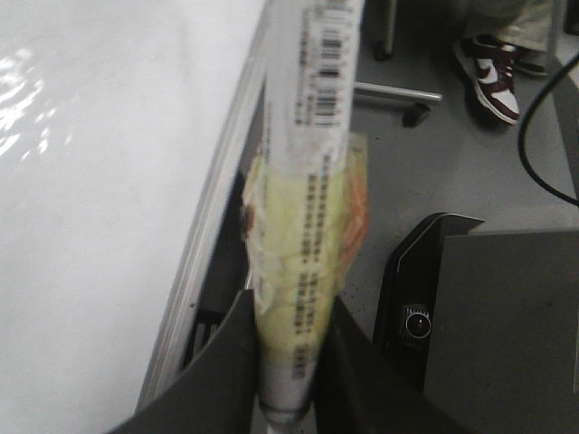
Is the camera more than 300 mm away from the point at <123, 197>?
No.
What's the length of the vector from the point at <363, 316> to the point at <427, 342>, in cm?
Roughly 23.6 cm.
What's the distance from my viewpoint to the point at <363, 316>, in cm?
Roughly 106.4 cm.
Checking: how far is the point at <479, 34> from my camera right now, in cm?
Roughly 117.5 cm.
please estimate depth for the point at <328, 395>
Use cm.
Roughly 8.7 cm.
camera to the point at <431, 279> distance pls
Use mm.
Roughly 887 mm.
